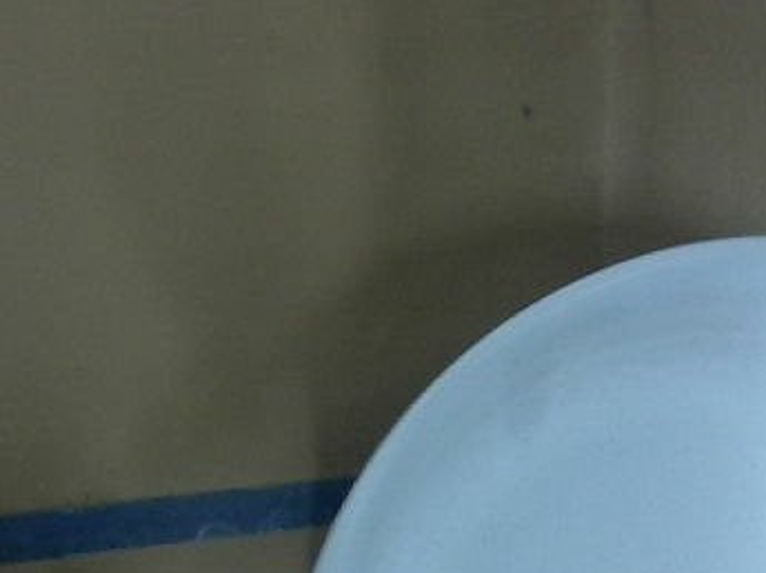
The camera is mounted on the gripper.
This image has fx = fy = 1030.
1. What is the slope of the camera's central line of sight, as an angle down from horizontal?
about 74°
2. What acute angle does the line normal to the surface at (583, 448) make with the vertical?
about 8°
